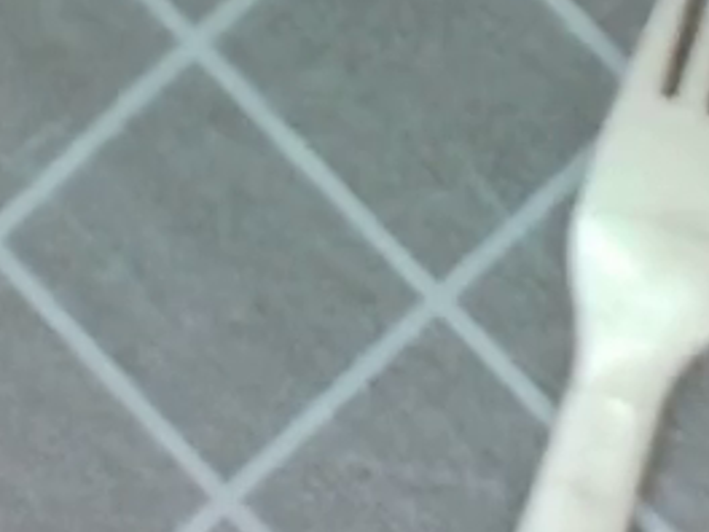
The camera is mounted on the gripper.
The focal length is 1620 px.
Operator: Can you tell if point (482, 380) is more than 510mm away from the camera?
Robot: no
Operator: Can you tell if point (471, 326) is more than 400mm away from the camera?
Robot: no
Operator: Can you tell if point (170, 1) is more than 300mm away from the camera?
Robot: no
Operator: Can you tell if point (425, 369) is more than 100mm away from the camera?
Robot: yes
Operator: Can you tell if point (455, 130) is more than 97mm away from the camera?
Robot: yes
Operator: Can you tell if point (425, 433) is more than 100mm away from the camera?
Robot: yes
